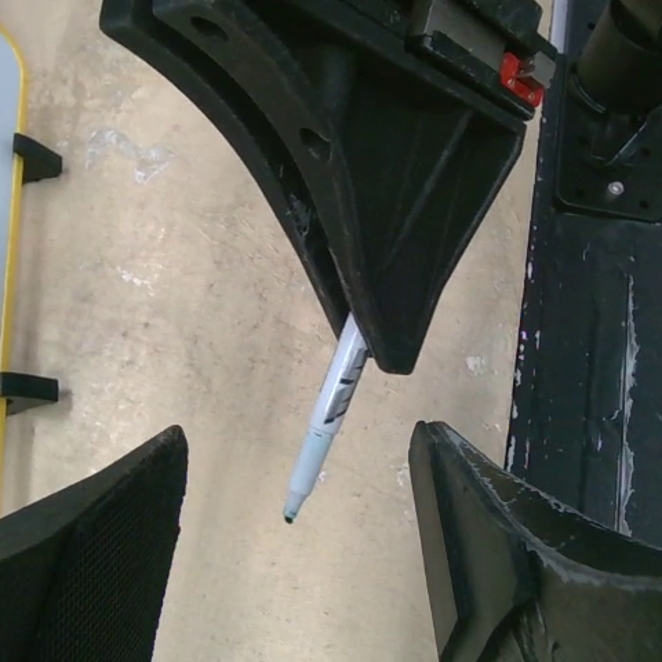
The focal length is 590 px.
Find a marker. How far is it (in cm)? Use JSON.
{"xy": [345, 371], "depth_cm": 17.7}
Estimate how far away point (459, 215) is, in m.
0.171
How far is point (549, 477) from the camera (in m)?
0.317
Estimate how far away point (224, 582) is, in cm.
29.8
